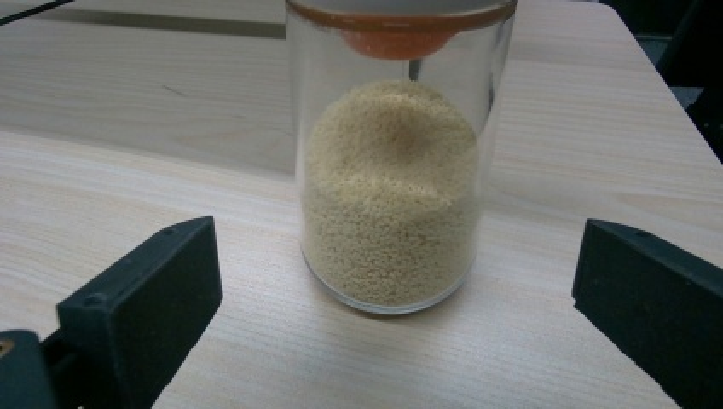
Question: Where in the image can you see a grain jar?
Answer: (391,186)

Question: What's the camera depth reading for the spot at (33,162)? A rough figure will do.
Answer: 12cm

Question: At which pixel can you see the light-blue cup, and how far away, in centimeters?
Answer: light-blue cup not found

